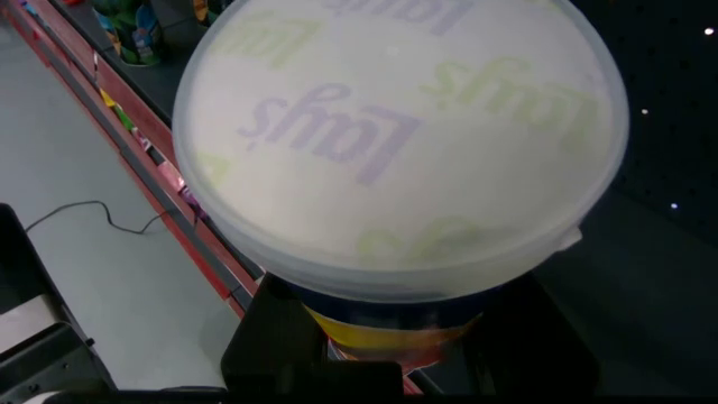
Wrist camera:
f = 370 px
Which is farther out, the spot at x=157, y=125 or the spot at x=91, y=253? the spot at x=91, y=253
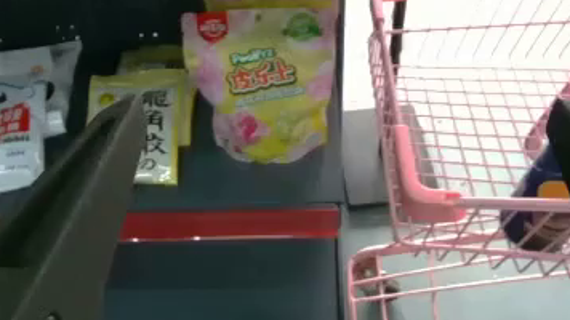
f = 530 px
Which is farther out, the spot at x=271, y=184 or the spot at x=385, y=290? the spot at x=385, y=290
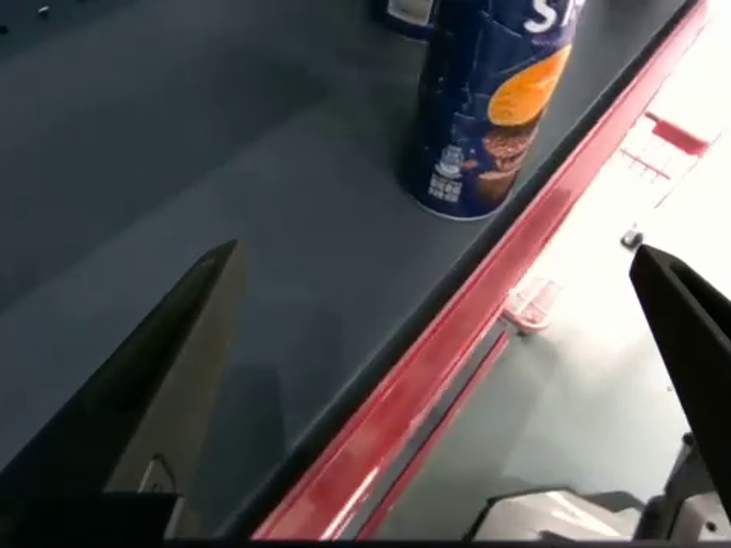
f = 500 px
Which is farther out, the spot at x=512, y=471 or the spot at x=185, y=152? the spot at x=512, y=471
